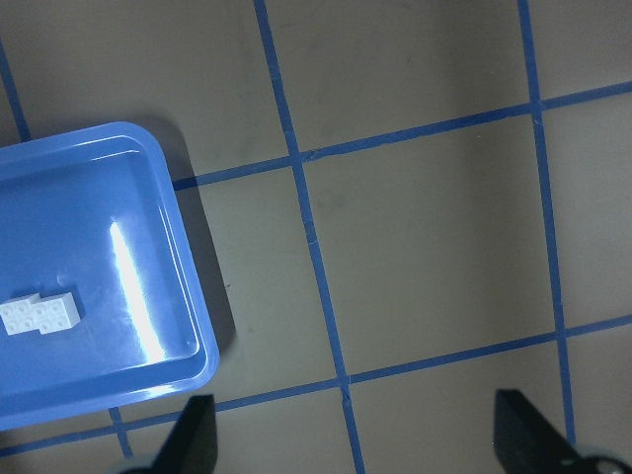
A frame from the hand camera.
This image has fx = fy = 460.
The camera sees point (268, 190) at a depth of 18 in.
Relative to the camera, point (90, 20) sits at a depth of 16 in.
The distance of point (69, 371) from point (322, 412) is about 11 in.
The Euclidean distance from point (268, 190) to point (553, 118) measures 11 in.
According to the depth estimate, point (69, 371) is 19 in from the camera.
